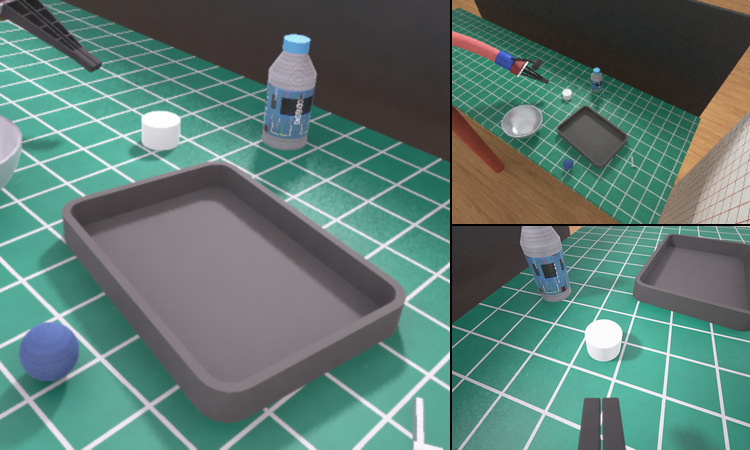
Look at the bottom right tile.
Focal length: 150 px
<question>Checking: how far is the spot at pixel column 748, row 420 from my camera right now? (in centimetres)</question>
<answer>14.3</answer>
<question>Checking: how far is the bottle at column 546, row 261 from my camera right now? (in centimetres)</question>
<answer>21.0</answer>
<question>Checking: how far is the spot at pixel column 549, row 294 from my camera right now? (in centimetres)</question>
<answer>25.1</answer>
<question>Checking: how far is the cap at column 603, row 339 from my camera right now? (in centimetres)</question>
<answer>17.1</answer>
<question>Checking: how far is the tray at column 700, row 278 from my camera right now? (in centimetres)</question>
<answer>29.4</answer>
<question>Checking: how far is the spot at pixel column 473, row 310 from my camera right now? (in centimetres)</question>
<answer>25.4</answer>
